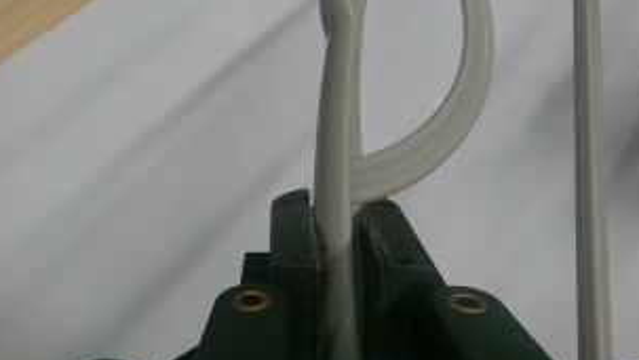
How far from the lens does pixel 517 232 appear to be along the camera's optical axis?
0.313 m

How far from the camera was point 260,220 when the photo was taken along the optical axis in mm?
295

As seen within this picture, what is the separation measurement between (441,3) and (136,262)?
329 millimetres

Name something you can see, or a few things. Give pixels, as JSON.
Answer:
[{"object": "pale bar", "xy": [340, 264]}]

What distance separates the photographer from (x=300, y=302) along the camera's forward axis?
0.075 m

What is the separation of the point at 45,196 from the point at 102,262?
62 millimetres

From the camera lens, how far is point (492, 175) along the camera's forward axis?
332mm

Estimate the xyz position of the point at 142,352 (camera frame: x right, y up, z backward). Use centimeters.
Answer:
(-10.0, -9.8, -24.8)

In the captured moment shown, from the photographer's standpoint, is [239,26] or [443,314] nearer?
[443,314]

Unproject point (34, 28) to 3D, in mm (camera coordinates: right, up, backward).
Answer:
(-234, 125, -366)

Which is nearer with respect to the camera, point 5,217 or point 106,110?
point 5,217

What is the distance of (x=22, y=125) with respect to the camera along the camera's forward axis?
1.012ft

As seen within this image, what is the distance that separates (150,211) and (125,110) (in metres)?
0.084

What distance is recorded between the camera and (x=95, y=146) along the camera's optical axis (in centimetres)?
30.7

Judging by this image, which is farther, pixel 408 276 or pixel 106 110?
pixel 106 110

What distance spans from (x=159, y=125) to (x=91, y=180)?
0.196 ft

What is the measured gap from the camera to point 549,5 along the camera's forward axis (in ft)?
1.394

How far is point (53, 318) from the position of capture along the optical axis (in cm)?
25.1
